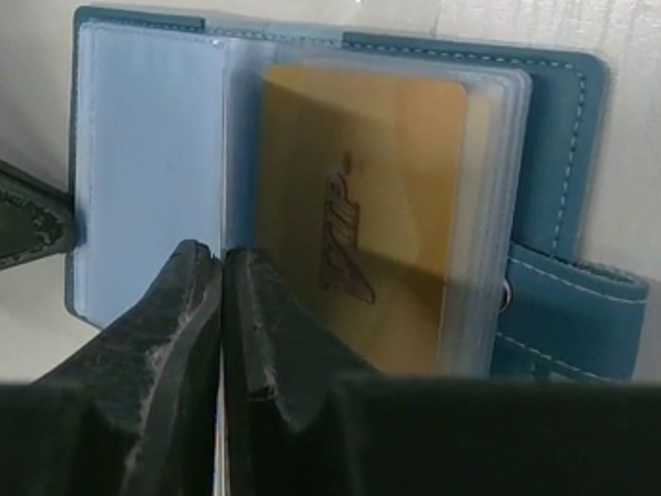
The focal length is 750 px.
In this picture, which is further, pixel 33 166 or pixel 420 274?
pixel 33 166

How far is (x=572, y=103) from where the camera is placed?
154 mm

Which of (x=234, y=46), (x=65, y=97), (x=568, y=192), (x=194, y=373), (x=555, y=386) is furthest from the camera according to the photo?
(x=65, y=97)

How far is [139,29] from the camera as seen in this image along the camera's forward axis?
204 mm

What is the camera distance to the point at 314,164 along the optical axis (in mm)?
179

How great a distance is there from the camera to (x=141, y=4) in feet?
0.70

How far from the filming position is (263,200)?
0.629 ft

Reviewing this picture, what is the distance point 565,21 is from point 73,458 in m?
0.14

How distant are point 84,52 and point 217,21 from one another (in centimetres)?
4.8

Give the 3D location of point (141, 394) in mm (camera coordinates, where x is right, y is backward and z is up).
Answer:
(-19, -74, -14)

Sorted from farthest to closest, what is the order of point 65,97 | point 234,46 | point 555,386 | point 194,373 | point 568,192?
point 65,97
point 234,46
point 568,192
point 194,373
point 555,386

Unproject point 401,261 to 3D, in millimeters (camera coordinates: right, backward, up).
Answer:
(15, -171, -3)

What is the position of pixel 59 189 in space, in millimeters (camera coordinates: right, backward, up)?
(-93, -247, 20)

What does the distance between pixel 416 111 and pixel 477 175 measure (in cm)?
1.9

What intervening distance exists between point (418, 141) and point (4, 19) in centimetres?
17.1

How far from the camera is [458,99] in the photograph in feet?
0.51

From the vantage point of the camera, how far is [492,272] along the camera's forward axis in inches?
6.45

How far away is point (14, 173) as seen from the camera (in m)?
0.22

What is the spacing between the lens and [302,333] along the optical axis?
0.10 metres

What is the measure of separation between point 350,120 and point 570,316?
0.06 metres

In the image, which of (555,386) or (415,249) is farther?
(415,249)
